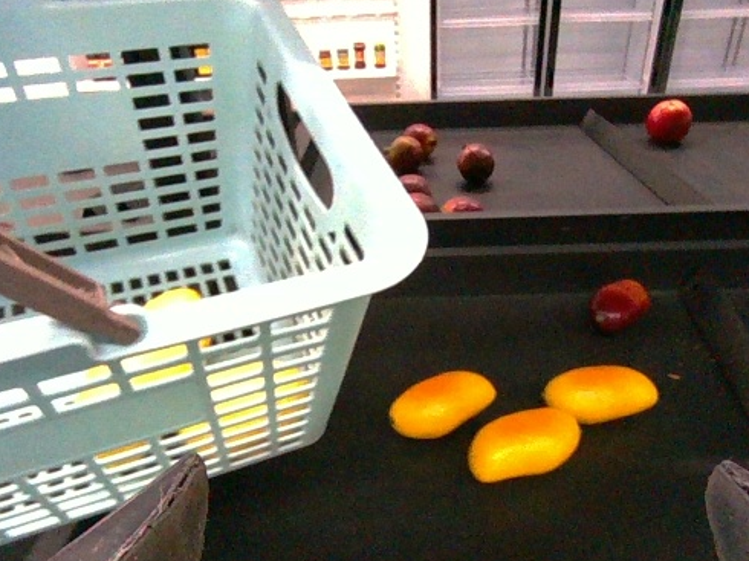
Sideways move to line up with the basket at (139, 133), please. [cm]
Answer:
left 19cm
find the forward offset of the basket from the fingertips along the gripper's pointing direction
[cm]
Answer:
approximately 35cm
